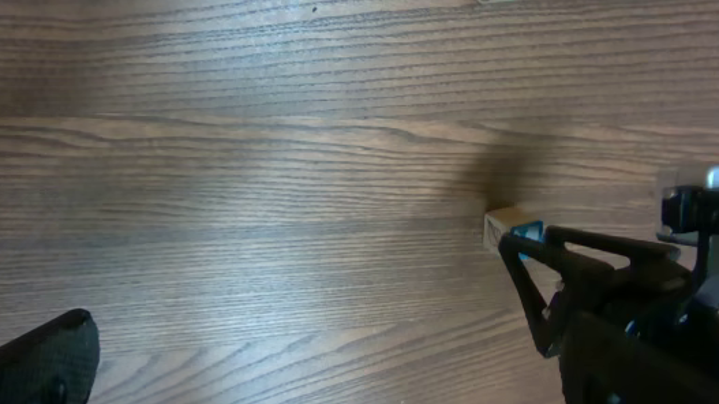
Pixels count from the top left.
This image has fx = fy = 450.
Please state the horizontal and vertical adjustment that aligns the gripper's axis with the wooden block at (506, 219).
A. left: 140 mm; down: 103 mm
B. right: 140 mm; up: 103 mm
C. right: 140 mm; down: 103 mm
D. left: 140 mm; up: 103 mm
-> C
